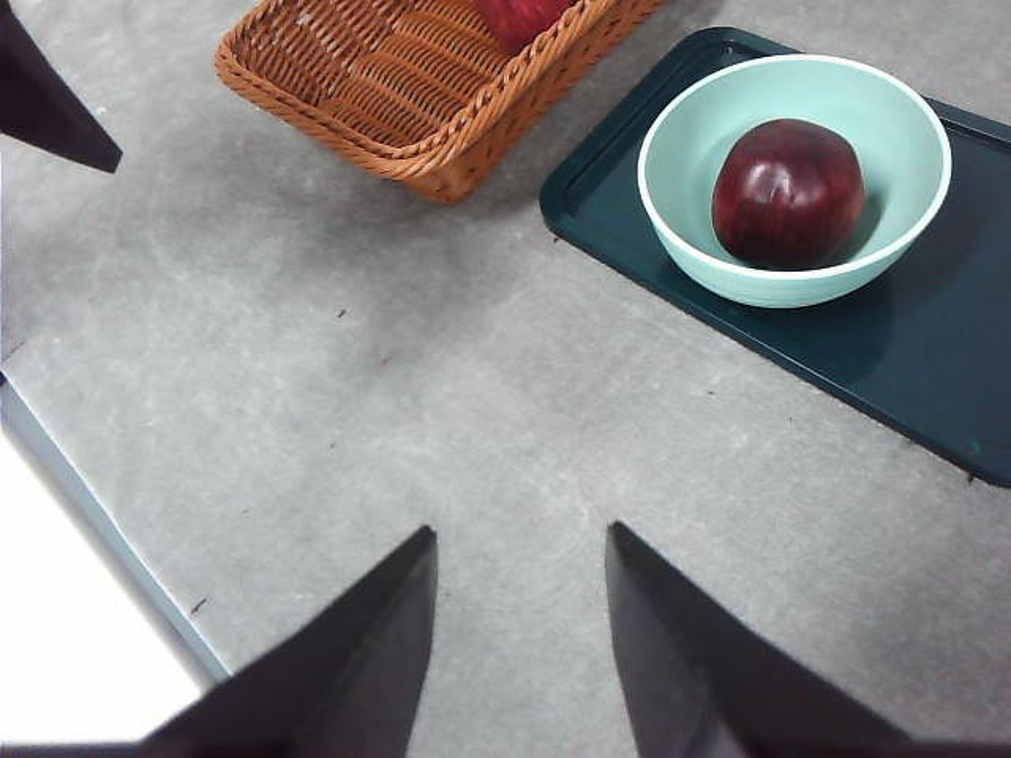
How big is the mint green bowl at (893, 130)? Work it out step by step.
Physical span ≈ 12.0 cm
Opposite edges: (662, 243), (929, 109)
Apparent span = √((929 − 662)² + (243 − 109)²) = 299 px
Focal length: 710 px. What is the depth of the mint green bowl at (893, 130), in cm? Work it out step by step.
Distance = focal length × physical span ÷ apparent span = 710 × 12.0 ÷ 299 = 28.5 cm
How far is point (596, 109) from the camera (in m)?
0.414
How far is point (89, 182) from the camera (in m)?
0.489
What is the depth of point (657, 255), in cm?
35.5
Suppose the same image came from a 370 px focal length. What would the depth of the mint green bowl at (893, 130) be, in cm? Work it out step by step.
Distance = focal length × physical span ÷ apparent span = 370 × 12.0 ÷ 299 = 14.8 cm
